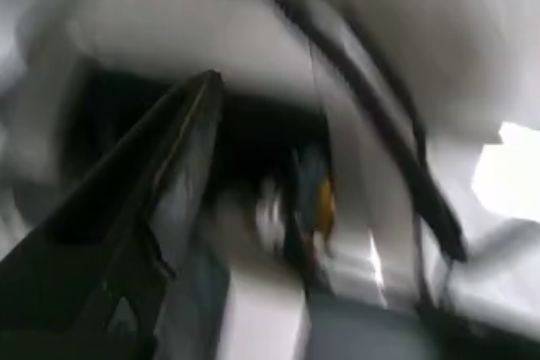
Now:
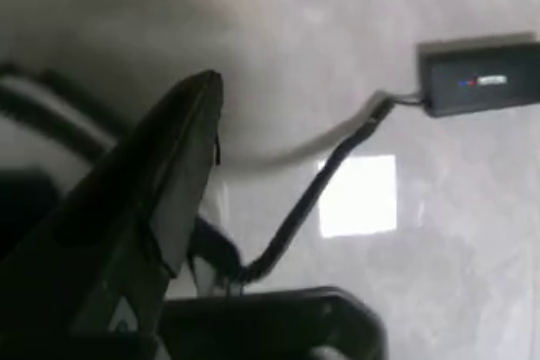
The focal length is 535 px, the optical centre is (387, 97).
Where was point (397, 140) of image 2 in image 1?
out of view
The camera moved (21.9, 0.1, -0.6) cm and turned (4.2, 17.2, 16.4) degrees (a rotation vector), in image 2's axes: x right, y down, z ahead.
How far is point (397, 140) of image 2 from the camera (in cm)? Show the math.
Match in image 1: out of view, so can't triangulate
Estimated depth ≈ 81.7 cm
